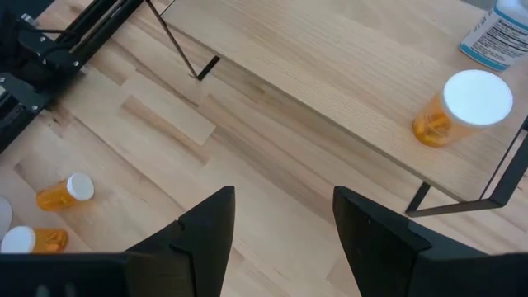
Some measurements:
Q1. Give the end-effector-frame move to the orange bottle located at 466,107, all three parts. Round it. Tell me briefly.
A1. Move the gripper 14 cm right, 2 cm up and 10 cm forward.

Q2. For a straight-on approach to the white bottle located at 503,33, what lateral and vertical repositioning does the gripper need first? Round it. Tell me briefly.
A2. 20 cm right and 7 cm up should do it.

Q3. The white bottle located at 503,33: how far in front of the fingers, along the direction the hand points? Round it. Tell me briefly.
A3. Around 16 cm to go.

